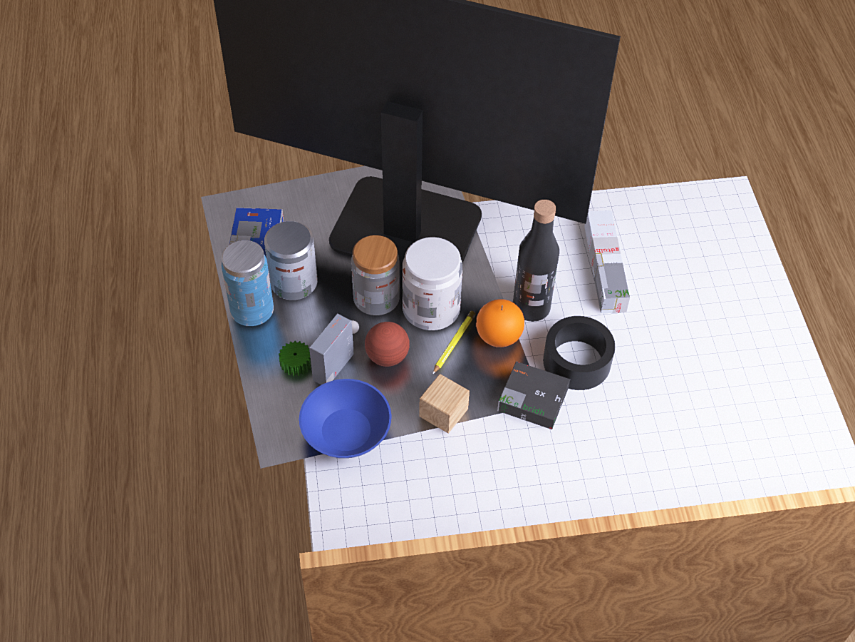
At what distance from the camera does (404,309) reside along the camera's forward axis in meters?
1.859

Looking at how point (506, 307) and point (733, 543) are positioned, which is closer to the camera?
point (733, 543)

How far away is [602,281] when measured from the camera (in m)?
1.873

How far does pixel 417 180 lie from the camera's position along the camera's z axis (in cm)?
184.2

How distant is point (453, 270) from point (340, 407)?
0.850ft

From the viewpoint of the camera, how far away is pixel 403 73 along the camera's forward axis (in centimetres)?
170.5

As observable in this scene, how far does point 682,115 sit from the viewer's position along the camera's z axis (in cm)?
338.9

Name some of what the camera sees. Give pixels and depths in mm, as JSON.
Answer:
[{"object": "jar", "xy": [247, 282], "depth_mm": 1768}]

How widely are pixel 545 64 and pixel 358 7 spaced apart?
26.6 cm

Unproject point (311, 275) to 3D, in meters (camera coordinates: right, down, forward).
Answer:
(-0.179, -0.070, 1.866)

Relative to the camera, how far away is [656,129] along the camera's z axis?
335.6 cm

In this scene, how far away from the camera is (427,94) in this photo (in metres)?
1.722

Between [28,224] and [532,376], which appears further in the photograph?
[28,224]

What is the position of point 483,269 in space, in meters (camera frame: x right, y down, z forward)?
(0.089, -0.083, 1.933)

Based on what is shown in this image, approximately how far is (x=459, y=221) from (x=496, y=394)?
33.3cm

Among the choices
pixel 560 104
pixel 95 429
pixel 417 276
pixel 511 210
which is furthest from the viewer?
pixel 95 429

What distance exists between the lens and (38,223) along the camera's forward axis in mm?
3123

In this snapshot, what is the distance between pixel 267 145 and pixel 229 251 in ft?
5.181
